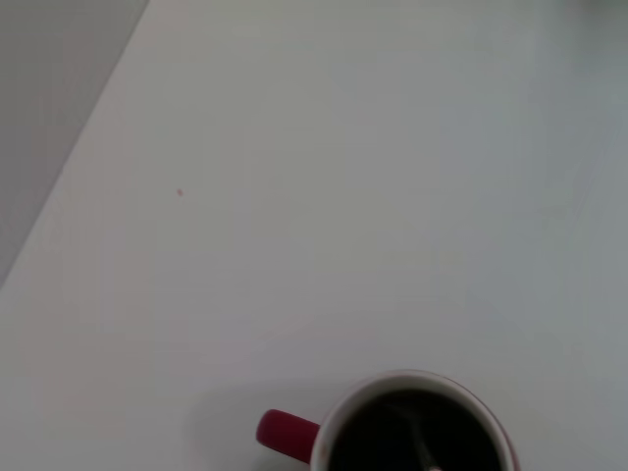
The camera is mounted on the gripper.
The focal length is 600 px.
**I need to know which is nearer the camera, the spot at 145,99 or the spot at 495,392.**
spot at 495,392

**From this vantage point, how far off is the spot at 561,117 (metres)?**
0.392

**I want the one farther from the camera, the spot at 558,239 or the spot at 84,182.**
spot at 84,182

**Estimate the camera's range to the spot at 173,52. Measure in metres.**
0.508

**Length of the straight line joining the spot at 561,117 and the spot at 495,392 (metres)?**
0.187

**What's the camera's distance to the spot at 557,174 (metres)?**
0.374

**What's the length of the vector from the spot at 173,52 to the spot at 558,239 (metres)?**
0.342

